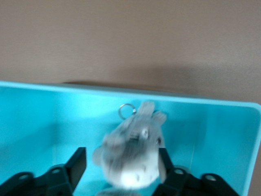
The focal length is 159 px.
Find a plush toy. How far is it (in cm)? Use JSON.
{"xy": [134, 159], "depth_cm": 15.8}
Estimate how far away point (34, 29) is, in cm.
21.6
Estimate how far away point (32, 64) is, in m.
0.224
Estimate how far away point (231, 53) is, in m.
0.225
